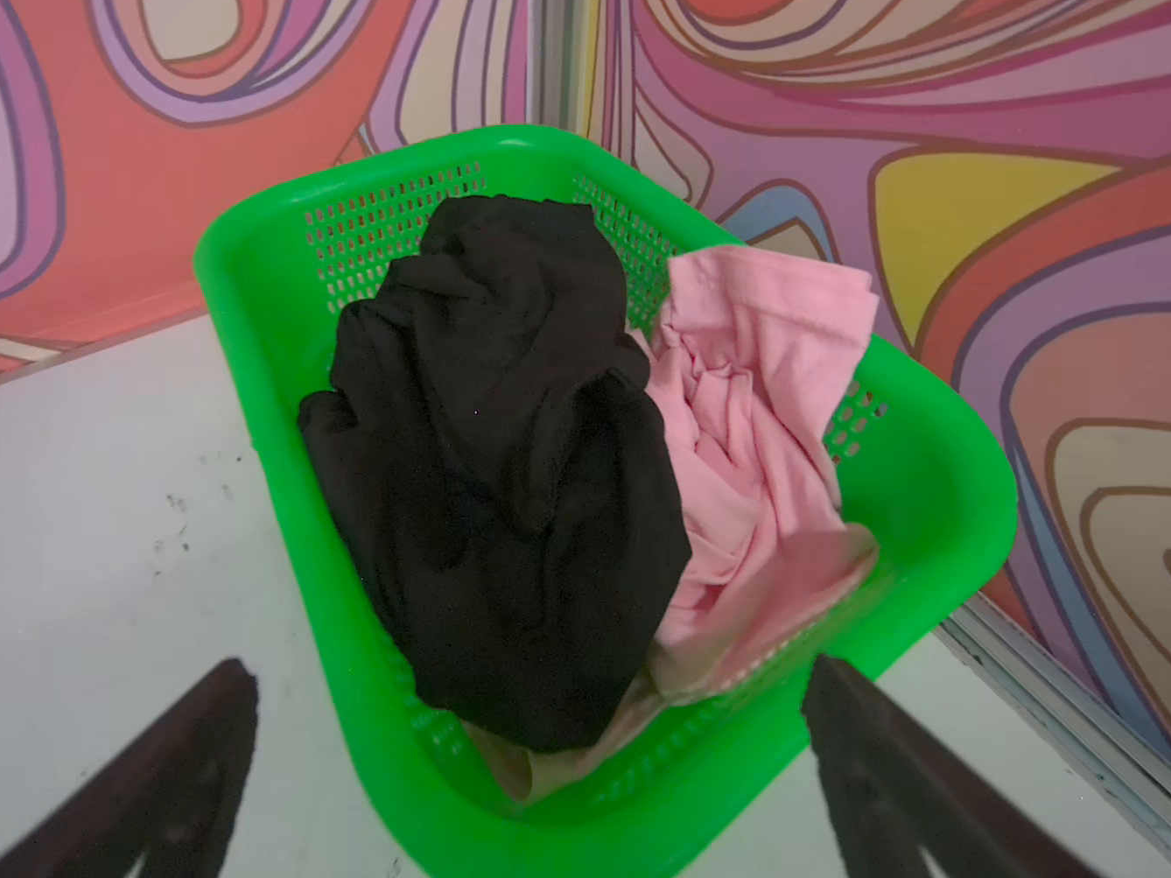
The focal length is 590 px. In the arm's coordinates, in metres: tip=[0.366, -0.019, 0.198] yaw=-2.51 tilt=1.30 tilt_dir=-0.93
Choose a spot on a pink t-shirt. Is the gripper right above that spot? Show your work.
Pink t-shirt: at (744, 426)
Where the gripper would land: (528, 827)
Offset right in the picture ~ 0.116 m
Offset up in the picture ~ 0.167 m
Picture right, in the arm's axes = (cos(yaw), sin(yaw)) = (cos(-2.51), sin(-2.51)) = (-0.807, -0.590)
Picture up, in the arm's axes = (-sin(yaw), cos(yaw)) = (0.590, -0.807)
Move = offset right * picture right + offset up * picture up = 0.116 * (-0.807, -0.590) + 0.167 * (0.590, -0.807) = (0.005, -0.203) m
New position = tip + move = (0.366, -0.019) + (0.005, -0.203) = (0.371, -0.222) m
Length of the move = sqrt(0.005**2 + (-0.203)**2) = 0.203 m
Lined up (within 0.02 m)? 0.203 >= 0.02, so no
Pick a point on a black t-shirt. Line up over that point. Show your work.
Black t-shirt: at (499, 472)
Where the gripper would land: (528, 827)
Offset right in the picture ~ -0.011 m
Offset up in the picture ~ 0.119 m
Picture right, in the arm's axes = (cos(yaw), sin(yaw)) = (cos(-2.51), sin(-2.51)) = (-0.807, -0.590)
Picture up, in the arm's axes = (-sin(yaw), cos(yaw)) = (0.590, -0.807)
Move = offset right * picture right + offset up * picture up = -0.011 * (-0.807, -0.590) + 0.119 * (0.590, -0.807) = (0.079, -0.090) m
New position = tip + move = (0.366, -0.019) + (0.079, -0.090) = (0.445, -0.109) m
Length of the move = sqrt(0.079**2 + (-0.090)**2) = 0.120 m
Lined up before moving (within 0.02 m)? 0.120 >= 0.02, so no
